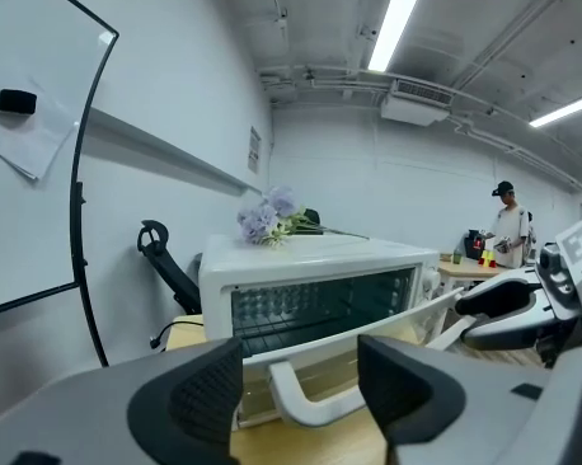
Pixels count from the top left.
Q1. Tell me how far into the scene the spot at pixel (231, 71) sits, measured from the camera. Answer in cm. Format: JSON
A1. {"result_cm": 156.1}

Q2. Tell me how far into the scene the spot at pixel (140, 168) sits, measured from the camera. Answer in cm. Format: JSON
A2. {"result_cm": 97.1}

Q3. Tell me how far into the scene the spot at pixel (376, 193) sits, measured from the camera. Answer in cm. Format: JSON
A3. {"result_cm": 301.6}

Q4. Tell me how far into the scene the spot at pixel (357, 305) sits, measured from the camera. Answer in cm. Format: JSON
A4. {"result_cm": 44.7}

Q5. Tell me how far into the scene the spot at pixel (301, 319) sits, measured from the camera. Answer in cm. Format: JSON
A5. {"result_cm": 48.8}

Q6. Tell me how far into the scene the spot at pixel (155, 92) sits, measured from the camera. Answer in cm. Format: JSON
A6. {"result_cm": 80.7}

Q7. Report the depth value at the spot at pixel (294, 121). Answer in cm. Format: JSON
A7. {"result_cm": 312.7}

